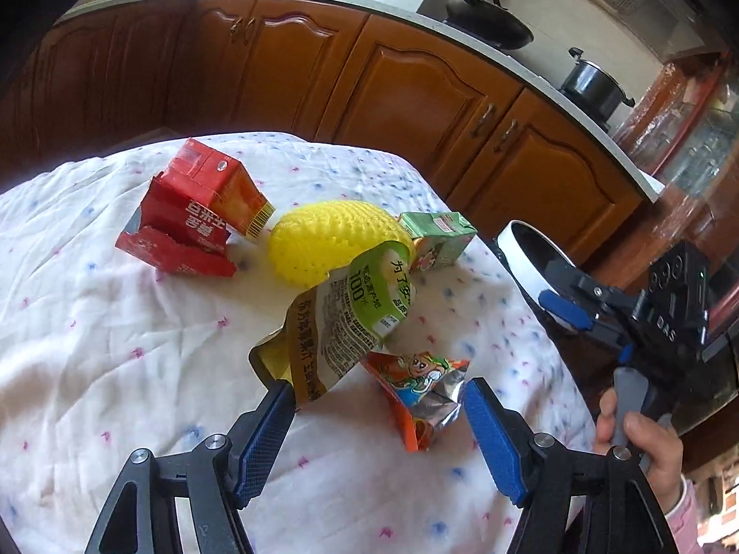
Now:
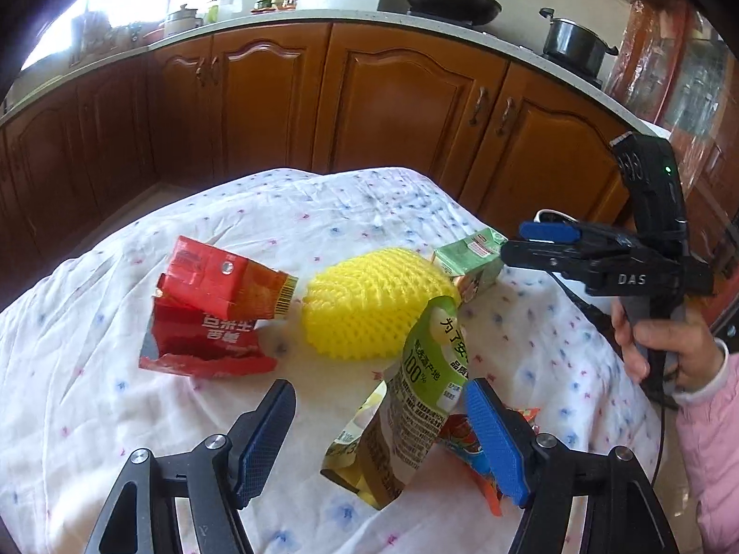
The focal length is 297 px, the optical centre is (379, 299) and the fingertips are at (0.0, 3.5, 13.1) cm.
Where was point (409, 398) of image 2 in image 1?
[347, 312]
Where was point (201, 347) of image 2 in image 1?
[179, 231]
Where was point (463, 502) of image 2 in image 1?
[381, 445]
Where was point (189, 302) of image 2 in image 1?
[180, 188]
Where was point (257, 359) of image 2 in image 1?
[221, 260]
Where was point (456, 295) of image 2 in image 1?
[411, 249]
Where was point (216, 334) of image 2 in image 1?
[194, 222]
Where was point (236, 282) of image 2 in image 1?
[225, 178]
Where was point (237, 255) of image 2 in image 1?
[236, 160]
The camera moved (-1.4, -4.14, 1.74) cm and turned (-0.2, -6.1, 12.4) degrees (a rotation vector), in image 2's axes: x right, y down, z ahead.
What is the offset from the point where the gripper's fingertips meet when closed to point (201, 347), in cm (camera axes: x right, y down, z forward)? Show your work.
In image 1: (179, 231)
Lens distortion: too large to triangulate
Estimated depth ≈ 13.5 cm
Right of the camera ≈ -9.4 cm
Down from the camera ≈ 2.6 cm
From the fingertips = (right, down, depth) - fingertips = (-9.4, 2.6, 13.5) - (0.0, 3.5, 13.1) = (-9.4, -0.9, 0.4) cm
Between the fingers? no
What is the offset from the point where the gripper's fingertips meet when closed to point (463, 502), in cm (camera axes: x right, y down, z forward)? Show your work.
In image 1: (381, 445)
Lens distortion: too large to triangulate
Estimated depth ≈ 14.6 cm
Right of the camera ≈ 5.2 cm
Down from the camera ≈ 12.6 cm
From the fingertips = (right, down, depth) - fingertips = (5.2, 12.6, 14.6) - (0.0, 3.5, 13.1) = (5.2, 9.1, 1.5) cm
Between the fingers? no
